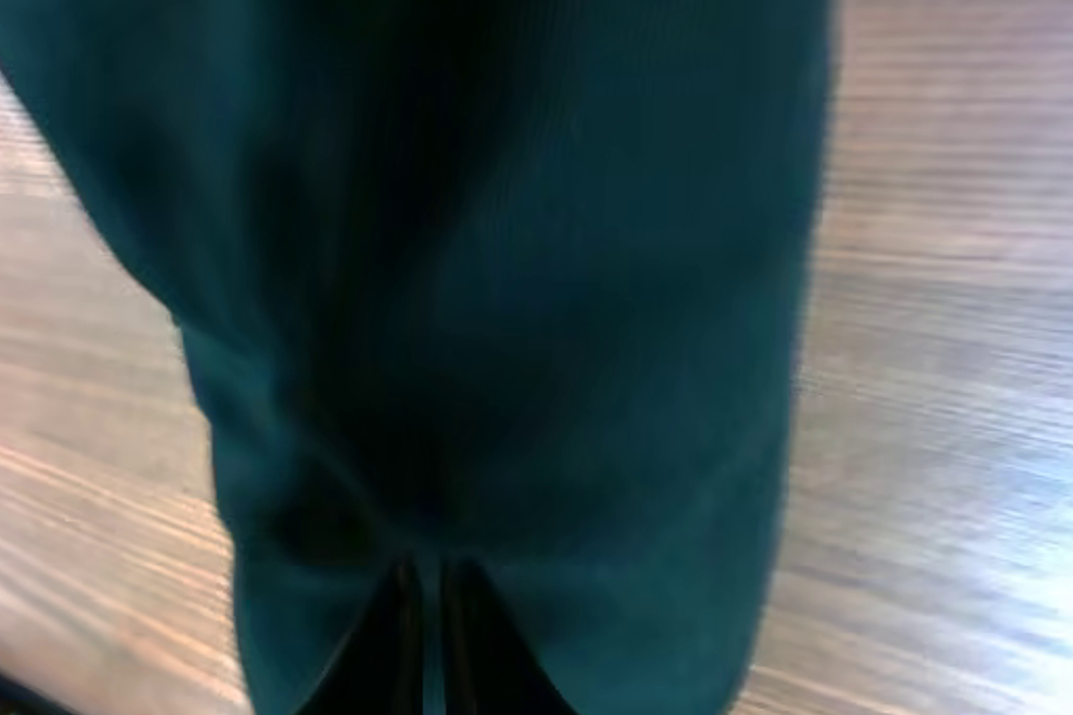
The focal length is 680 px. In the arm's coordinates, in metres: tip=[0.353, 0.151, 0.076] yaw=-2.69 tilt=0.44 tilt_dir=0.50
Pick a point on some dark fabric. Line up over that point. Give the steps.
Dark fabric: pixel (440, 171)
Going straight down, the gripper lands at: (576, 375)
Gap right in the image ~ -0.035 m
Gap up in the image ~ 0.040 m
Image right, in the arm's axes = (cos(yaw), sin(yaw)) = (cos(-2.69), sin(-2.69)) = (-0.900, -0.436)
Image up, in the arm's axes = (-sin(yaw), cos(yaw)) = (0.436, -0.900)
Move = gap right * image right + gap up * image up = -0.035 * (-0.900, -0.436) + 0.040 * (0.436, -0.900) = (0.049, -0.021) m
Goal = tip + move = (0.353, 0.151) + (0.049, -0.021) = (0.402, 0.130) m
Distance to move = sqrt(0.049**2 + (-0.021)**2) = 0.053 m
Lined up before moving (within 0.02 m)? 0.053 >= 0.02, so no
